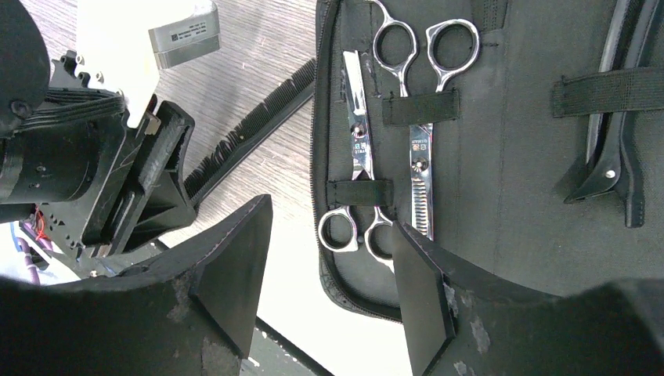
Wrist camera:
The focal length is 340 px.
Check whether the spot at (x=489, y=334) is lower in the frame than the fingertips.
Yes.
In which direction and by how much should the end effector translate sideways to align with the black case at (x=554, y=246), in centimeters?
Roughly 11.0 cm right.
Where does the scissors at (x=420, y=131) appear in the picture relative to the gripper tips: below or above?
The scissors at (x=420, y=131) appears above the gripper tips in the picture.
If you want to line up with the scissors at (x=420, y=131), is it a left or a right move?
Looks like right.
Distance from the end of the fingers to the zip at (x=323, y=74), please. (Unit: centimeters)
Roughly 10.3 cm.
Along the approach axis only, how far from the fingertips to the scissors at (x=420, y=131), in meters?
About 0.059 m, forward only.
